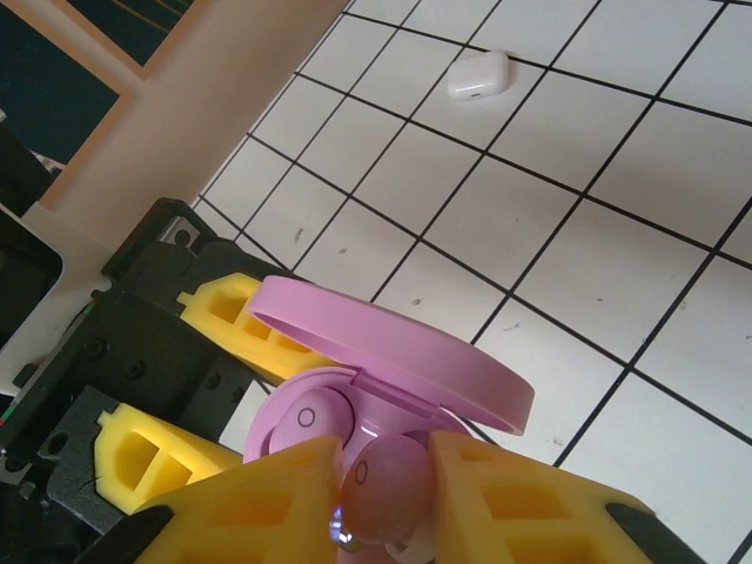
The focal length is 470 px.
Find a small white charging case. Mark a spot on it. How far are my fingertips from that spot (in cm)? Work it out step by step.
Where the fingertips would meet: at (385, 458), depth ≈ 9.3 cm
Small white charging case: at (478, 75), depth ≈ 44.0 cm
Ahead = object depth − fingertip depth = 44.0 − 9.3 = 34.7 cm
Right of the fingertips ≈ 9.6 cm
Down from the fingertips ≈ -23.5 cm
Straight-line distance = √(ahead² + right² + down²) = √(34.7² + 9.6² + (-23.5)²) = 43.0 cm
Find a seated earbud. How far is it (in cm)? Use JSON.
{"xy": [306, 421], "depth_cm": 10.2}
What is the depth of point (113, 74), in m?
0.529
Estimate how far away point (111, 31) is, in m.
0.509
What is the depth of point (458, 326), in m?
0.380
